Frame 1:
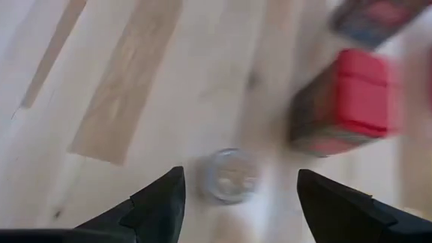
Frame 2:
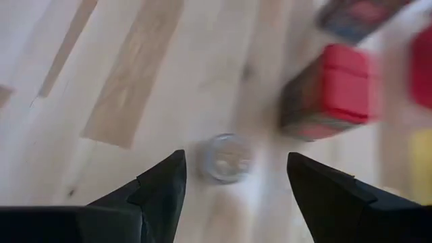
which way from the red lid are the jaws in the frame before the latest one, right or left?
left
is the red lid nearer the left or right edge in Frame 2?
right
